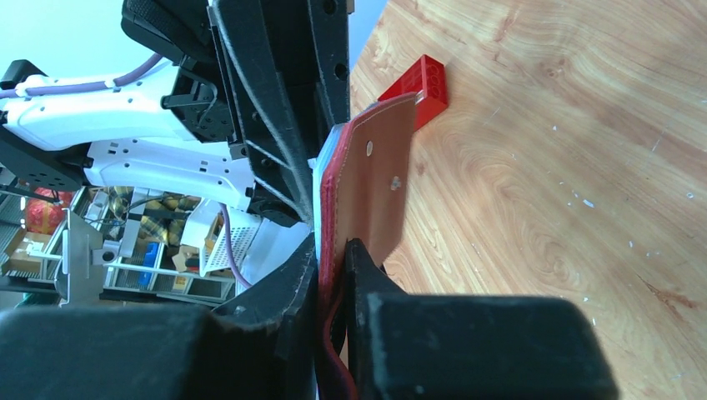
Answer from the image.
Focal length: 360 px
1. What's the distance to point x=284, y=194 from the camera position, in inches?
About 8.3in.
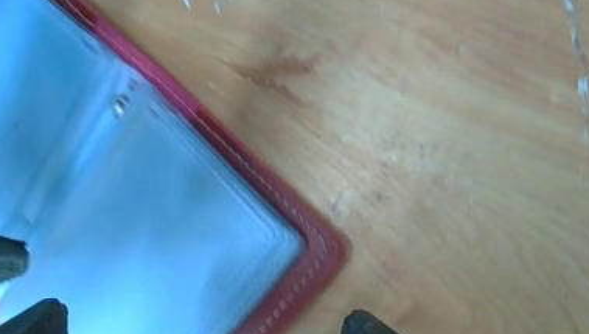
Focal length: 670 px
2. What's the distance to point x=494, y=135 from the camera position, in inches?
About 6.1in.
